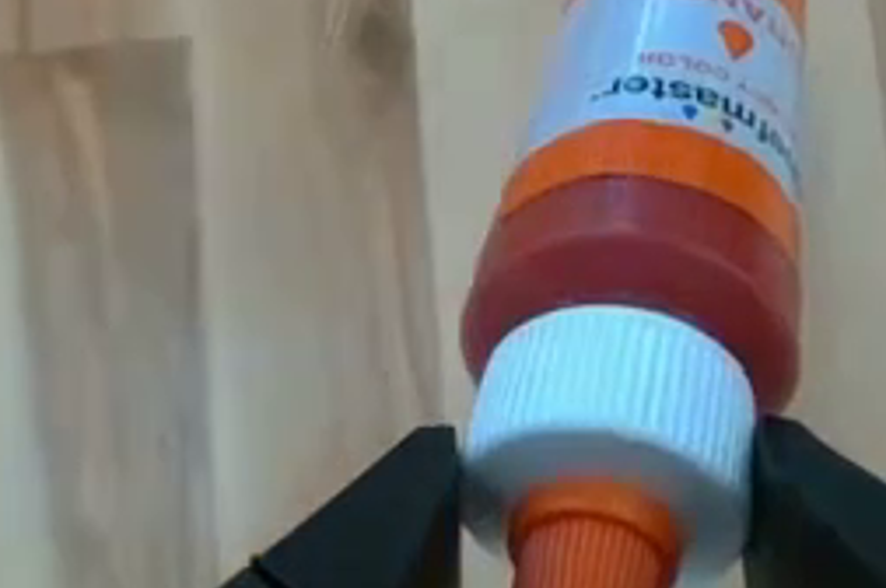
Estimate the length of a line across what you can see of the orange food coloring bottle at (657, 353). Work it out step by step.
Physical size ≈ 3.1 cm
Endpoints: (467, 351), (796, 355)
Apparent size = √((796 - 467)² + (355 - 351)²) = 329 px
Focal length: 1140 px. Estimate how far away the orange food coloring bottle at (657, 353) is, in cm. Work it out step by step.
Distance from the camera = focal length × physical size / apparent size = 1140 × 3.1 / 329 = 10.7 cm
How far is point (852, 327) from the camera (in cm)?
21.2
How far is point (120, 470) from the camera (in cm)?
21.0
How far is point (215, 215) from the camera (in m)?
0.216
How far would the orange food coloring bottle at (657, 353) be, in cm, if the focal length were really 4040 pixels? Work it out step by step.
Distance from the camera = focal length × physical size / apparent size = 4040 × 3.1 / 329 = 38.1 cm
